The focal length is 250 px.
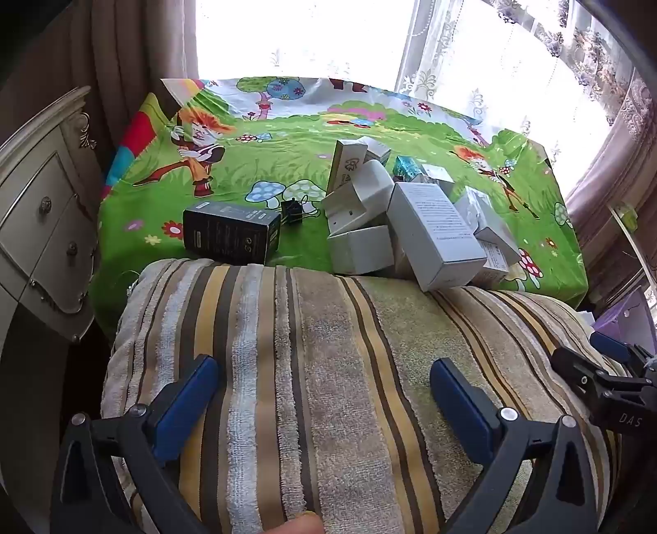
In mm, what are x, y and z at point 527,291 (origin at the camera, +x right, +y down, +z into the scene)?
(268, 9, 255)

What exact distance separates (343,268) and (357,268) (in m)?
0.019

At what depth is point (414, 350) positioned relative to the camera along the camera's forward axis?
12.3 centimetres

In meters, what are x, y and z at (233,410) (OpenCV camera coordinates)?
(-0.036, 0.050, 0.087)

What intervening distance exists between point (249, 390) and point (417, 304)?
0.114 metres

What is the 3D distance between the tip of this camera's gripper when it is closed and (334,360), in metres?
0.020

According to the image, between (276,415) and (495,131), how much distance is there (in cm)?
83.2

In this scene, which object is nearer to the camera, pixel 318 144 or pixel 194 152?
pixel 194 152

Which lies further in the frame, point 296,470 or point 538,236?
point 538,236

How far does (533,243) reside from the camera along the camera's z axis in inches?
12.55

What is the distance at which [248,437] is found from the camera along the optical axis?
0.079 meters

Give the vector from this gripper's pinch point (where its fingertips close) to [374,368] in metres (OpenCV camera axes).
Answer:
(0.024, 0.004, -0.019)

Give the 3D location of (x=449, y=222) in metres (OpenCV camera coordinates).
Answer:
(0.090, -0.045, 0.163)

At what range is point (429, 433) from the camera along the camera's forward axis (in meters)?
0.086

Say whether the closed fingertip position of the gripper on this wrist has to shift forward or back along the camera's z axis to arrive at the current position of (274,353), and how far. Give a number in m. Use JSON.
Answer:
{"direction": "back", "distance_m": 0.021}

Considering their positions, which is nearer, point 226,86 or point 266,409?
point 266,409

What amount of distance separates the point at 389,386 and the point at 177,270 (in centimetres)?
15.0

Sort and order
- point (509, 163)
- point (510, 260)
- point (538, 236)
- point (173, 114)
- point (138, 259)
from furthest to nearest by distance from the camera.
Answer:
point (509, 163) > point (538, 236) > point (173, 114) > point (510, 260) > point (138, 259)

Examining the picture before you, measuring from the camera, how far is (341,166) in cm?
24.4

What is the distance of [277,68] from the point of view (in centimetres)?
48.6

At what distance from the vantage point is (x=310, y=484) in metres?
0.068

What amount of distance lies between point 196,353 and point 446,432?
11.9 cm

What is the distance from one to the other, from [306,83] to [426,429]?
73.3cm

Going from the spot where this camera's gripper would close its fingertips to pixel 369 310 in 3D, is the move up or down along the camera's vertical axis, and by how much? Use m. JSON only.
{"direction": "up", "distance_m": 0.020}

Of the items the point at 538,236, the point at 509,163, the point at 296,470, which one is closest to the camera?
the point at 296,470

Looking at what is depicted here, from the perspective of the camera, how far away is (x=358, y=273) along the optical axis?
19.5 cm

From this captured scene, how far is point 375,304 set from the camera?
5.82 inches
